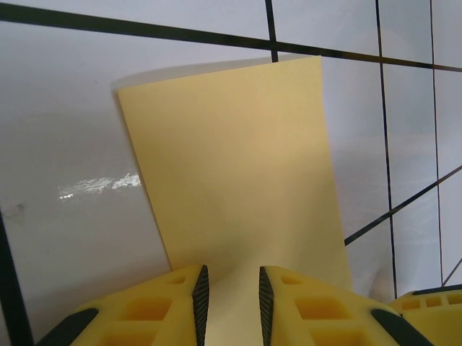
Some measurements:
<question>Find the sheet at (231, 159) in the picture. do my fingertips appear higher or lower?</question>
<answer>lower</answer>
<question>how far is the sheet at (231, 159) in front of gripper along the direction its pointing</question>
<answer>approx. 27 mm</answer>
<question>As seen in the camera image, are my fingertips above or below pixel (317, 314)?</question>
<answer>above</answer>
